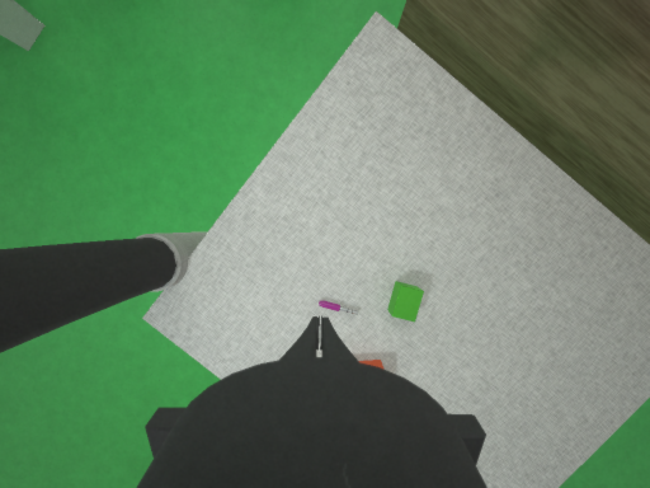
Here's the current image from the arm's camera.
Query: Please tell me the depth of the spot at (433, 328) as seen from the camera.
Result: 36.3 cm
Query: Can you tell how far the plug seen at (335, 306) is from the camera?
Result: 35.4 cm
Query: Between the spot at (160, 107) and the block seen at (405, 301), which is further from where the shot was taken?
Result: The spot at (160, 107)
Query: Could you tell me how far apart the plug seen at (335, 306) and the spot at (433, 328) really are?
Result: 16.1 cm
